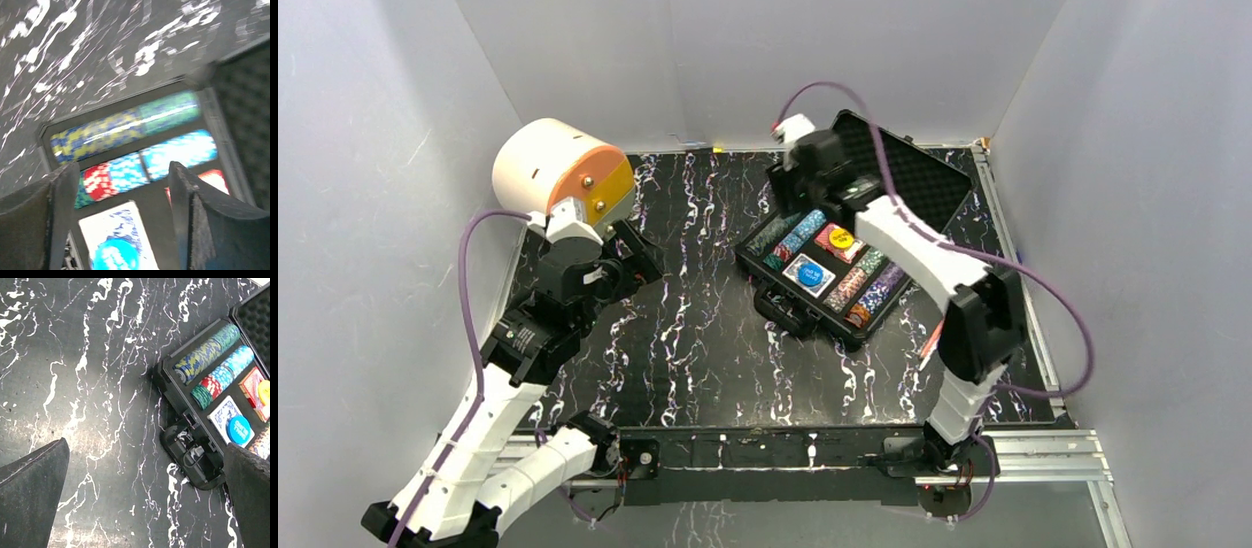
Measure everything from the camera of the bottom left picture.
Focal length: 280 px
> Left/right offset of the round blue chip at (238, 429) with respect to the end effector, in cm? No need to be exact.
Roughly 16 centimeters to the right for the round blue chip at (238, 429).
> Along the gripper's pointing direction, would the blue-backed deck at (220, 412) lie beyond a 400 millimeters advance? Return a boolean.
false
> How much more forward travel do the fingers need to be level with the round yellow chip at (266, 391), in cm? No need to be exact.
The round yellow chip at (266, 391): 28 centimeters.
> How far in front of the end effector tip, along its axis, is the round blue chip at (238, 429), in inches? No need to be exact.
8 inches more.
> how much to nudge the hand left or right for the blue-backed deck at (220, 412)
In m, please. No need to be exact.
Estimate: 0.13 meters to the right.
